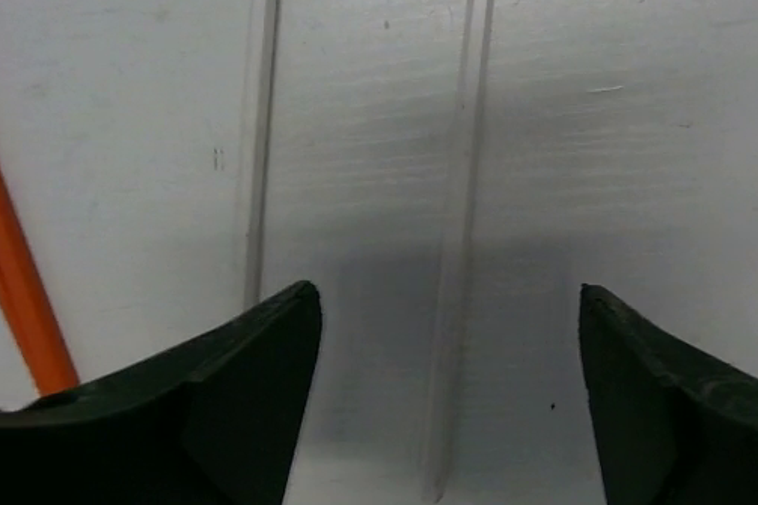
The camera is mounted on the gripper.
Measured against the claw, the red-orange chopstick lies left.
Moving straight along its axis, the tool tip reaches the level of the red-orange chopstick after 0.9 cm.
